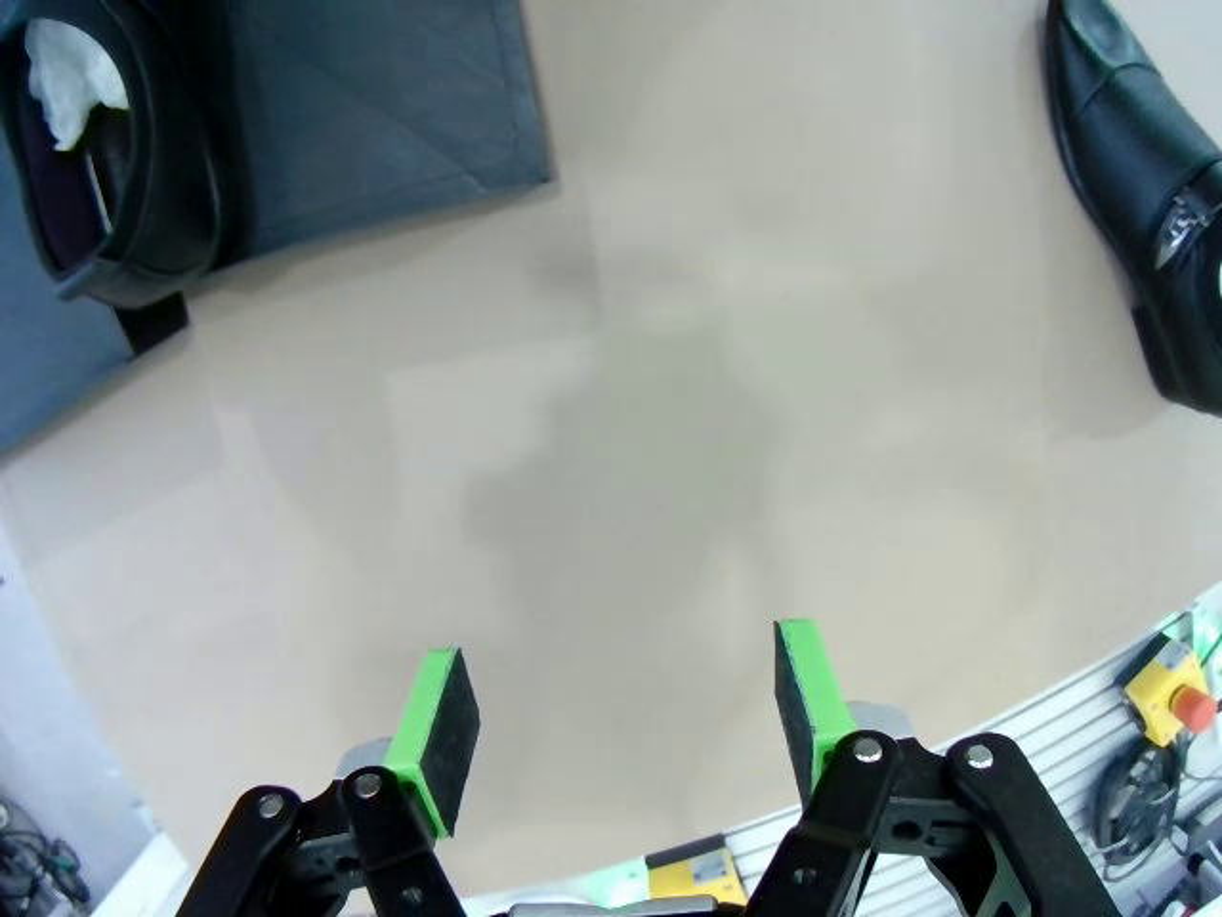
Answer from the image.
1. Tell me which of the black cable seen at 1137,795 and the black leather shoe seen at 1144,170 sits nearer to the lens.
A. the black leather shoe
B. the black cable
A
